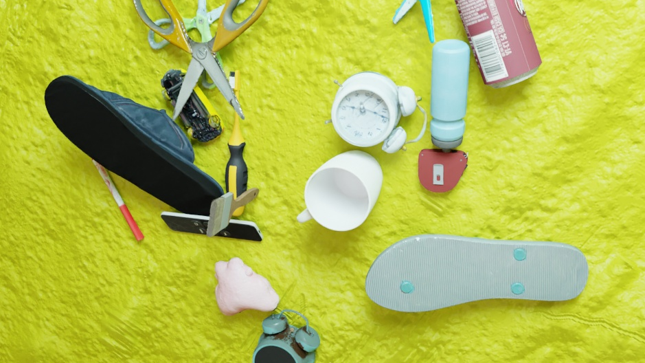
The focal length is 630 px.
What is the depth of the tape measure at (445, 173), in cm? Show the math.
Edge pixels: (417, 166), (466, 166)
True size parallel to the image plane ~ 5.9 cm
Size in pixels = 466 - 417 = 49 px
Distance = focal length * true size / size in pixels = 630 * 5.9 / 49 = 75.9 cm
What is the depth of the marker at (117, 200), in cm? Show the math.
Edge pixels: (98, 162), (141, 240)
True size parallel to the image plane ~ 13.2 cm
Size in pixels = sqrt((141 - 98)**2 + (240 - 162)**2) = 89 px
Distance = focal length * true size / size in pixels = 630 * 13.2 / 89 = 93.4 cm
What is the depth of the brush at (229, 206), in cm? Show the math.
Edge pixels: (256, 188), (208, 236)
True size parallel to the image plane ~ 8.6 cm
Size in pixels = sqrt((256 - 208)**2 + (236 - 188)**2) = 68 px
Distance = focal length * true size / size in pixels = 630 * 8.6 / 68 = 79.7 cm
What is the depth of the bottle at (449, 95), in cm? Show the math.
Edge pixels: (452, 39), (446, 151)
True size parallel to the image plane ~ 12.6 cm
Size in pixels = sqrt((452 - 446)**2 + (151 - 39)**2) = 112 px
Distance = focal length * true size / size in pixels = 630 * 12.6 / 112 = 70.9 cm
